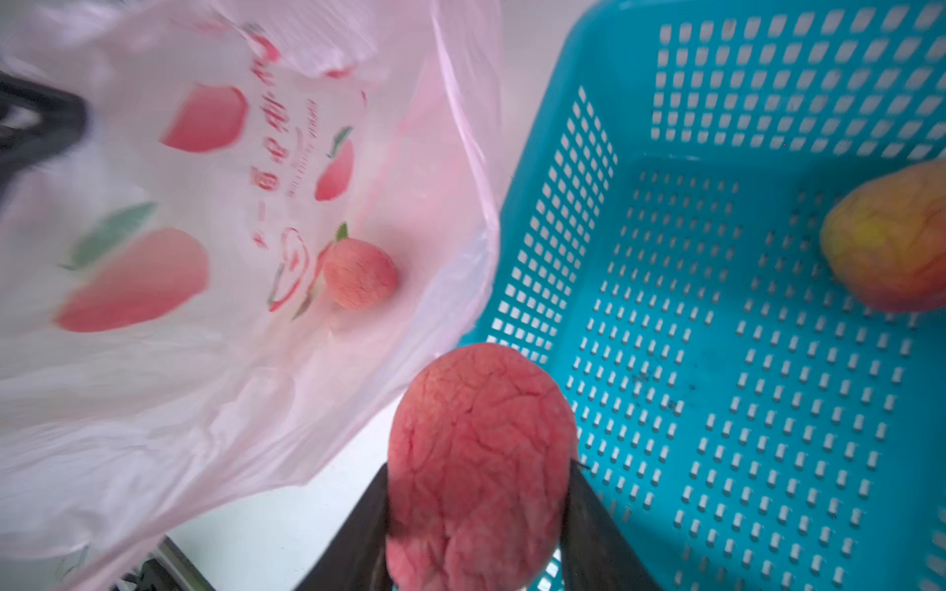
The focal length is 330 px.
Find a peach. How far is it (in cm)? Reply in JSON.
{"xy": [484, 438], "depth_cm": 7.6}
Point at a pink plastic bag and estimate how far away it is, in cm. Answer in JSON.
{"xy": [281, 119], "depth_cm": 20.4}
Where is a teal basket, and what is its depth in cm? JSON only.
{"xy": [757, 399], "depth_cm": 20.7}
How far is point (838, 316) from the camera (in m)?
0.20
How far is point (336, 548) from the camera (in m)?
0.06
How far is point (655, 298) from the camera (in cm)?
24.7
